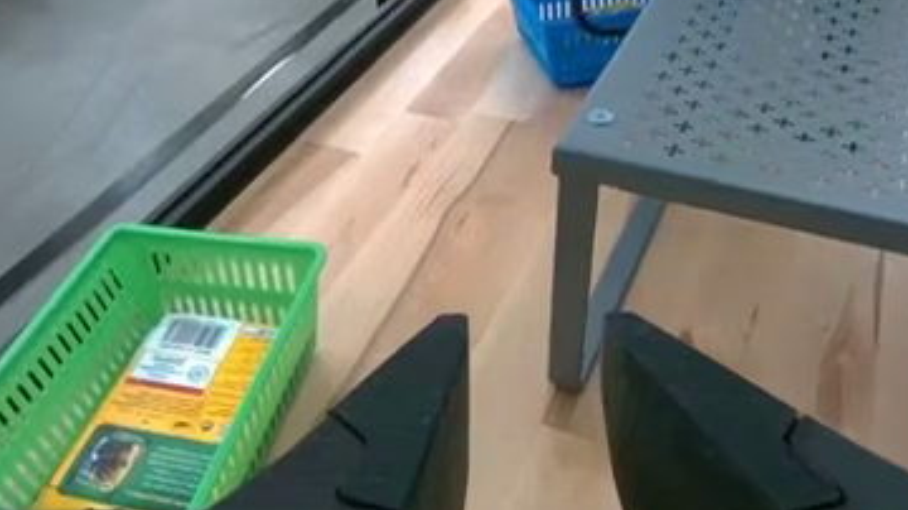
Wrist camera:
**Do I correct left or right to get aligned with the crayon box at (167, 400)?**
To bring the tool in line with the crayon box at (167, 400), nudge it left.

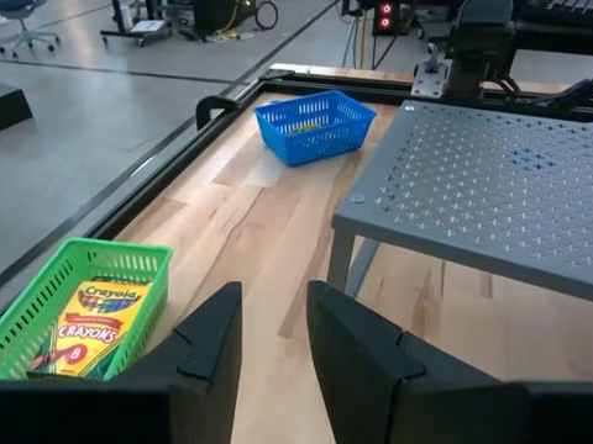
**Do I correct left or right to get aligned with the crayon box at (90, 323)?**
To bring the tool in line with the crayon box at (90, 323), nudge it left.

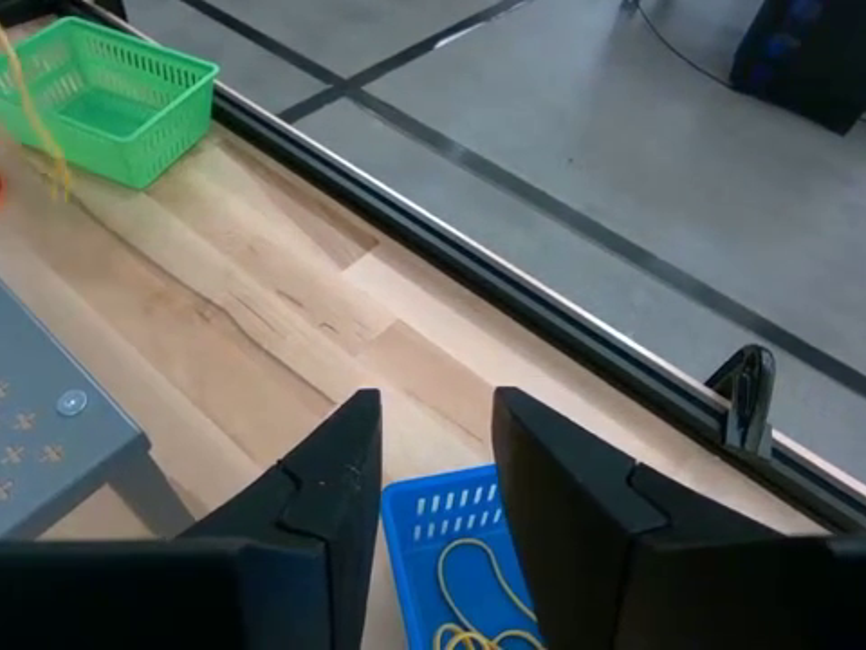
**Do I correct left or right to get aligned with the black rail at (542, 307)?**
To bring the tool in line with the black rail at (542, 307), nudge it right.

